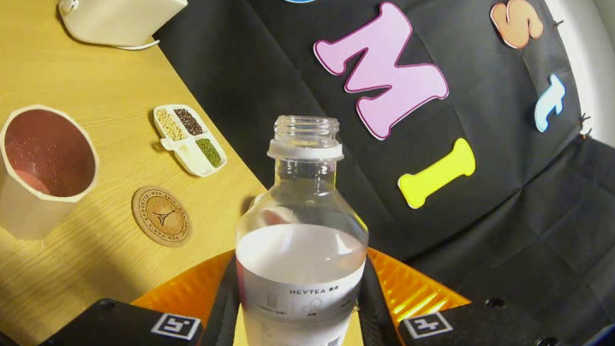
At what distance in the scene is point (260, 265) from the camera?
4.18 inches

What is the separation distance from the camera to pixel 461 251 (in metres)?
0.925

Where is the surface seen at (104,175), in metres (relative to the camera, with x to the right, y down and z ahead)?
(-0.229, 0.012, 0.258)

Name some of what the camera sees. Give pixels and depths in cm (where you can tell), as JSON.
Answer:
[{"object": "open bottle", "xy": [301, 253], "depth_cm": 10.5}, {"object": "cup", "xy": [40, 171]}, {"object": "table", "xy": [6, 38]}]

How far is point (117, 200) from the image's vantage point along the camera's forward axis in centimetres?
25.8

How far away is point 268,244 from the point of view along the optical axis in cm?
10.7

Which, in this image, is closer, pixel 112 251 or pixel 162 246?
pixel 112 251

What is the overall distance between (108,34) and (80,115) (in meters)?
0.207

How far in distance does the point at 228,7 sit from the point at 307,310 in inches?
30.86

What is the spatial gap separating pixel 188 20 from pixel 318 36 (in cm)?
36.9

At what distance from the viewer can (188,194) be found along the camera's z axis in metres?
0.377

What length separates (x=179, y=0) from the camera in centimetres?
39.5

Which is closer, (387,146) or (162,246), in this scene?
(162,246)

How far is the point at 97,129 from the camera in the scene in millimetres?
282

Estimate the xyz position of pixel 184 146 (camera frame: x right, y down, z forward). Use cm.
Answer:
(-20.0, -4.5, 42.5)

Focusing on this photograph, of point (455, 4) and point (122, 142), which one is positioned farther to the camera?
point (455, 4)

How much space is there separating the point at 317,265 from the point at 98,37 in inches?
19.82

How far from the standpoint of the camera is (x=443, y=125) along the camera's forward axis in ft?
2.516
